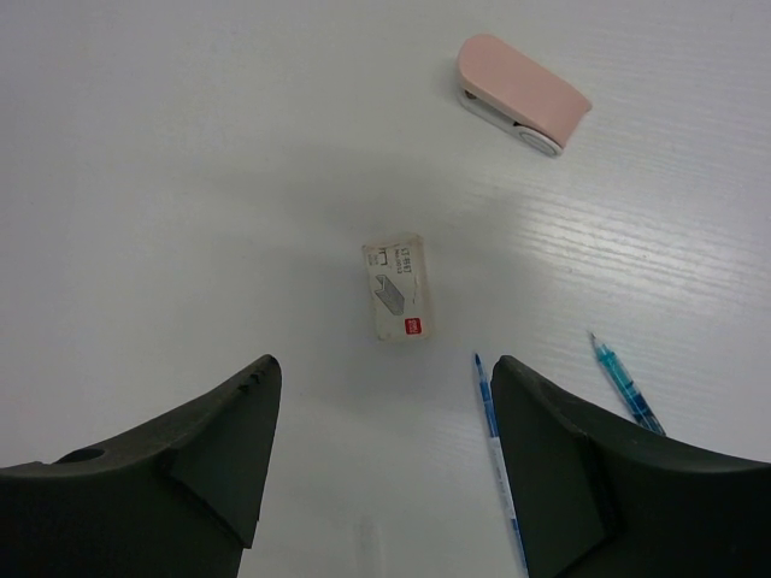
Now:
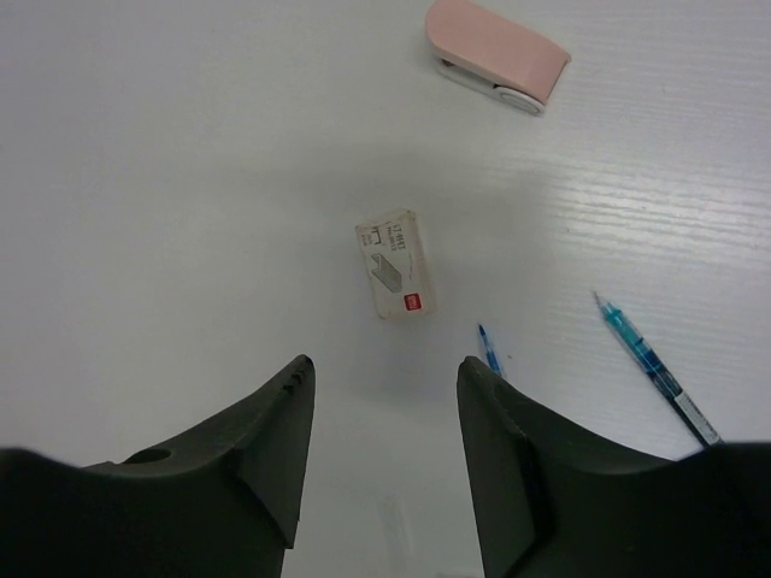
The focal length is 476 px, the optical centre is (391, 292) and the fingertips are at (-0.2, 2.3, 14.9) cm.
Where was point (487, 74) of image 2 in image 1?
[510, 111]
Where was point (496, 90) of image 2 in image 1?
[516, 128]
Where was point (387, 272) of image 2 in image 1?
[390, 294]
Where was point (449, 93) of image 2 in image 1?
[469, 124]
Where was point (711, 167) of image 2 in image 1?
[710, 225]
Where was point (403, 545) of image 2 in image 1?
[375, 567]
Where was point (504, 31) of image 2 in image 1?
[532, 74]
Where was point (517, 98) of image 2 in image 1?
[536, 138]
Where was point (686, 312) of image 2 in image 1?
[674, 360]
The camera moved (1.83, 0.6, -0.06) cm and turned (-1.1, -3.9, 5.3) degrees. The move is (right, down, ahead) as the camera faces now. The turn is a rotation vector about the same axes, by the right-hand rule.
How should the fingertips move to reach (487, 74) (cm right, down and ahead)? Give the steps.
In image 1: (510, 111)
Lens distortion: small
Without the rotation = (510, 111) rotated by (1.1, 3.9, -5.3) degrees = (528, 85)
Shift in x = 528 − 487 = 41 px
Pixels from centre = 528 − 391 = 137 px
Depth = (focal length × move right − pixels from centre × move ahead) ÷ shift = (476 × 1.83 − 137 × (-0.06)) ÷ 41 = (871.08 − (-8.22)) ÷ 41 = 879.3 ÷ 41 = 21.4 cm
Right of the camera = (x − centre x) × depth ÷ focal length = (487 − 391) × 21.4 ÷ 476 = 4.3 cm
Down from the camera = (y − centre y) × depth ÷ focal length = (74 − 292) × 21.4 ÷ 476 = -9.8 cm
From the fingertips = (right, down, depth) − fingertips = (4.3, -9.8, 21.4) − (-0.2, 2.3, 14.9) = (4.5, -12.1, 6.5) cm
If I closed now, would that point be between the fingertips? no
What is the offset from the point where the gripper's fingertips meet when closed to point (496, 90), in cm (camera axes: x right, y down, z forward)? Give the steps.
In image 1: (516, 128)
Lens distortion: small
Without the rotation = (516, 128) rotated by (1.1, 3.9, -5.3) degrees = (536, 102)
Shift in x = 536 − 496 = 40 px
Pixels from centre = 536 − 391 = 145 px
Depth = (focal length × move right − pixels from centre × move ahead) ÷ shift = (476 × 1.83 − 145 × (-0.06)) ÷ 40 = (871.08 − (-8.7)) ÷ 40 = 879.78 ÷ 40 = 22.0 cm
Right of the camera = (x − centre x) × depth ÷ focal length = (496 − 391) × 22.0 ÷ 476 = 4.9 cm
Down from the camera = (y − centre y) × depth ÷ focal length = (90 − 292) × 22.0 ÷ 476 = -9.3 cm
From the fingertips = (right, down, depth) − fingertips = (4.9, -9.3, 22.0) − (-0.2, 2.3, 14.9) = (5.1, -11.6, 7.1) cm
If I closed now, would that point be between the fingertips? no
